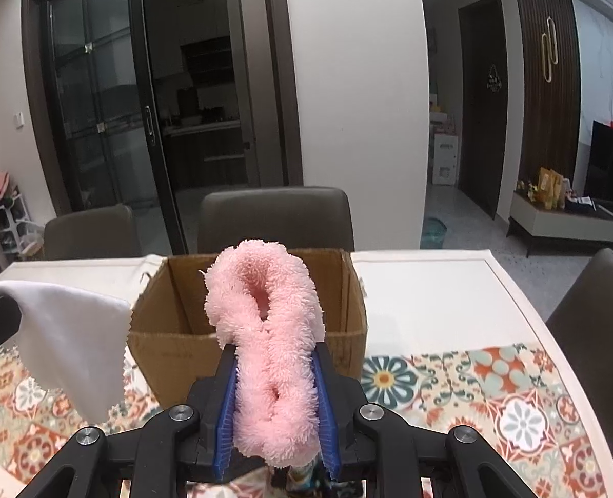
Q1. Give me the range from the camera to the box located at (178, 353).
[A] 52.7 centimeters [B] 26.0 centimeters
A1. B

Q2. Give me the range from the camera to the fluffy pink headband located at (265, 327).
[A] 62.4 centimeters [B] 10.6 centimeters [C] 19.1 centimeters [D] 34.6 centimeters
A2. B

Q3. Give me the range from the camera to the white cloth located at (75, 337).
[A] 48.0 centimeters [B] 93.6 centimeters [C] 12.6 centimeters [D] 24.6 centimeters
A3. C

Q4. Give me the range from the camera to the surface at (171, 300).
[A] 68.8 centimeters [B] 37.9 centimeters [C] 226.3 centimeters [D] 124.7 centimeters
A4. B

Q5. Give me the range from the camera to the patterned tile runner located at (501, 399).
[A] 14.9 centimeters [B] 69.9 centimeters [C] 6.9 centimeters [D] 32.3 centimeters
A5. D

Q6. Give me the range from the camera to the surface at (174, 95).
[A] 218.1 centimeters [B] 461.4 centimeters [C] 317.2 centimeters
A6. C

